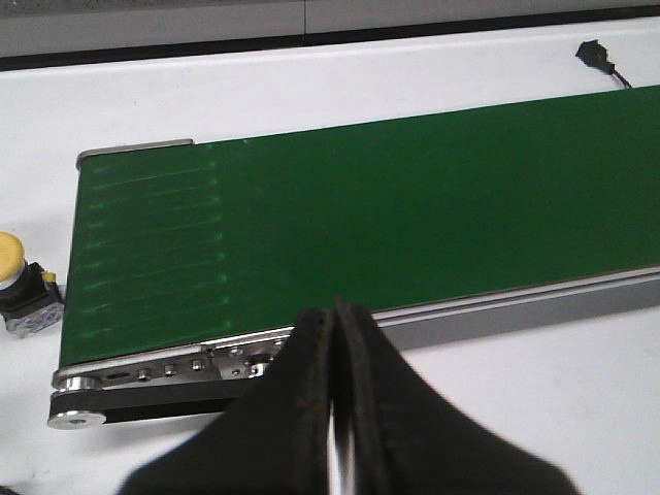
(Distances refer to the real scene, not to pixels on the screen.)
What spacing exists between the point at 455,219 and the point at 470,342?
94 millimetres

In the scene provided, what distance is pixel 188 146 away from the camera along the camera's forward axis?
0.360 meters

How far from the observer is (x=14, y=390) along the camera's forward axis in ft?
1.085

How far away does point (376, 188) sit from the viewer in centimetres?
34.4

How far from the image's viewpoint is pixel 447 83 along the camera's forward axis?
1.679 ft

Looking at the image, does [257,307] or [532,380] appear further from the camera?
[532,380]

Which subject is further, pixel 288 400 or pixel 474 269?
pixel 474 269

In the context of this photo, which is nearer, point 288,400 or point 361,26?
point 288,400

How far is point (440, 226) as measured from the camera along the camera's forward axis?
328 mm

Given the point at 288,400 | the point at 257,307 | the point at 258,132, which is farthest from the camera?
the point at 258,132

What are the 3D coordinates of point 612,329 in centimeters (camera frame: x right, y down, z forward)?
(20.3, 7.6, 36.8)

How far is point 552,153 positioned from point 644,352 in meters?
0.154

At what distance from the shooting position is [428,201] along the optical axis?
33.8 cm

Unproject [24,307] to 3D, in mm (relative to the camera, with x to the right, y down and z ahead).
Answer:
(-198, 54, 330)

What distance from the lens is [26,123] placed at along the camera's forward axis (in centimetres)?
46.4

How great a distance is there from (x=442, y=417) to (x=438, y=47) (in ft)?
1.749

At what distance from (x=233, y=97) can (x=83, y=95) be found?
14.2cm

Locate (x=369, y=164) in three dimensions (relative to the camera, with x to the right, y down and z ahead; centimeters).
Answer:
(2.7, -4.2, 35.5)

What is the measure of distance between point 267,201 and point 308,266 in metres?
0.056

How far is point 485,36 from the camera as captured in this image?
0.555 metres

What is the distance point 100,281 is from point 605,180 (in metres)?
0.336

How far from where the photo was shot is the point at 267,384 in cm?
7.4

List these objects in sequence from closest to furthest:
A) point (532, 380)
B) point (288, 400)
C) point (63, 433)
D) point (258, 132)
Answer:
point (288, 400) → point (63, 433) → point (532, 380) → point (258, 132)
